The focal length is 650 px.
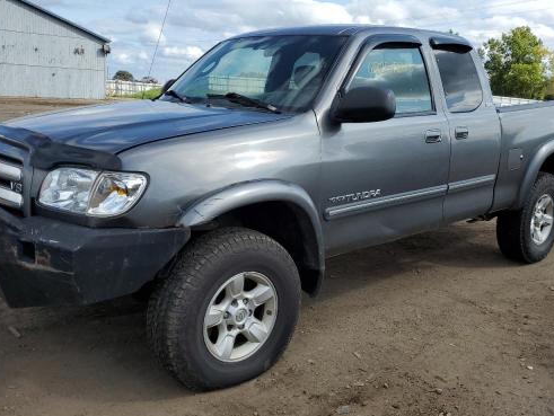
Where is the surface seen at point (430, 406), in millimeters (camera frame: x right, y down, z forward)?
(759, 981, 3238)

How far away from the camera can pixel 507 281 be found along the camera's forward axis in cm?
529

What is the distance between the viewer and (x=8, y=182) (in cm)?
332

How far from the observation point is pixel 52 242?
283 centimetres

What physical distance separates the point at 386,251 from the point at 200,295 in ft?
10.8

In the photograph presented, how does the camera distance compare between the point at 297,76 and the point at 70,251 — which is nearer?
the point at 70,251

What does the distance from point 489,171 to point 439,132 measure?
2.60ft

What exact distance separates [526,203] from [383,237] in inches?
72.5

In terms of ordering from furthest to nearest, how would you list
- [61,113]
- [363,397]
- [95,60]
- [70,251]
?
[95,60] → [61,113] → [363,397] → [70,251]

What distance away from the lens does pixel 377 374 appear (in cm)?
357

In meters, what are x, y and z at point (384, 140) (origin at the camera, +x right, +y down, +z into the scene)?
(0.66, -0.42, 3.99)

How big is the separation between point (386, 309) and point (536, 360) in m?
1.09

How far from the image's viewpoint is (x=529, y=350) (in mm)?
3932

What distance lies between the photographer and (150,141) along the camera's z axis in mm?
3062

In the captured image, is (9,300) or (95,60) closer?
(9,300)

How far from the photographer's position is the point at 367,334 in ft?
13.5

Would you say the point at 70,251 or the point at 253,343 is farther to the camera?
the point at 253,343

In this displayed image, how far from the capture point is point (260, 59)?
14.2 ft

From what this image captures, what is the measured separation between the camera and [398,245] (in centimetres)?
634

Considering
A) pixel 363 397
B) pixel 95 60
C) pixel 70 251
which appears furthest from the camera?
pixel 95 60

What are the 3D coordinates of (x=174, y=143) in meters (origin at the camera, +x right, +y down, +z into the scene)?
(-0.49, -0.30, 3.08)

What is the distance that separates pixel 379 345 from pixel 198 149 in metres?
1.71

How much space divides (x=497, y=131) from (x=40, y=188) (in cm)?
339
